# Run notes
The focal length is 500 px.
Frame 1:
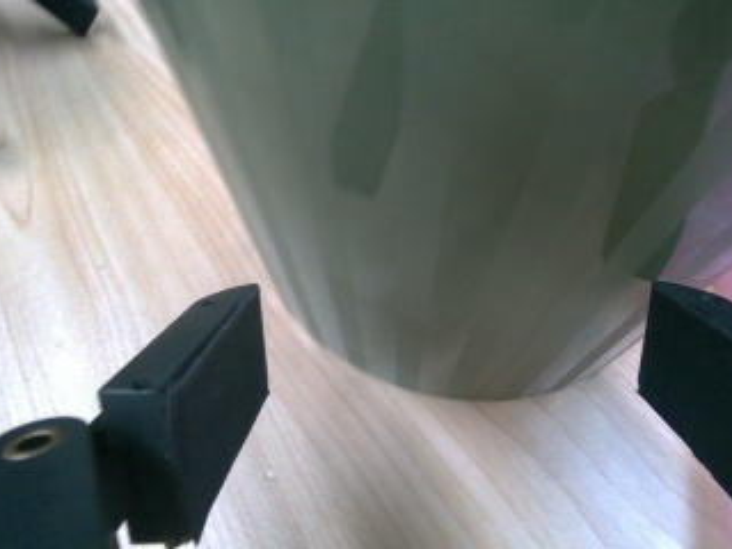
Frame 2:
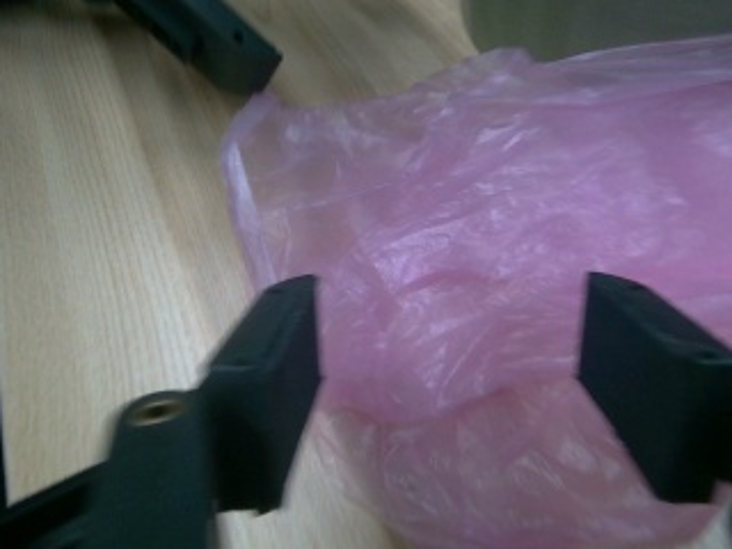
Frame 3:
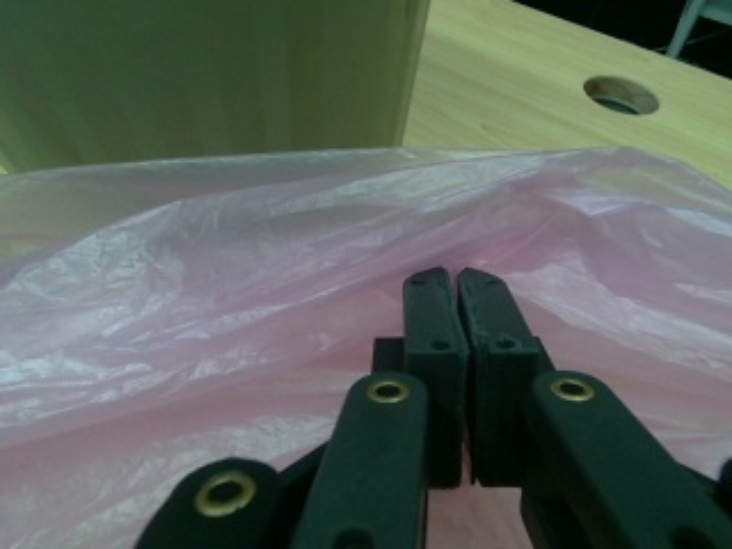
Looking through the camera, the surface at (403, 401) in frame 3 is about 3 in away.
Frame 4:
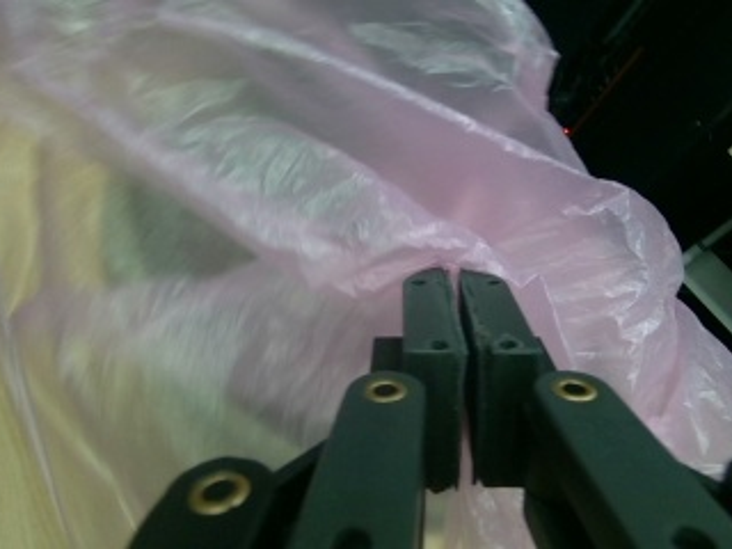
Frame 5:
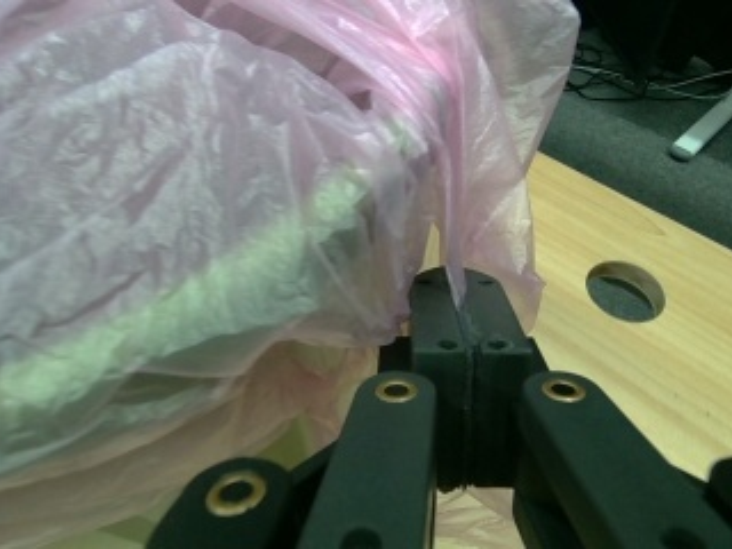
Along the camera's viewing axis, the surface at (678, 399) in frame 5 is 10 in out.
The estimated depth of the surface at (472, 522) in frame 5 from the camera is 9 in.
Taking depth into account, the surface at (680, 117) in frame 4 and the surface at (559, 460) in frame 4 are 66 in apart.
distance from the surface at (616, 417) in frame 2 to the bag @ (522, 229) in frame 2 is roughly 3 in
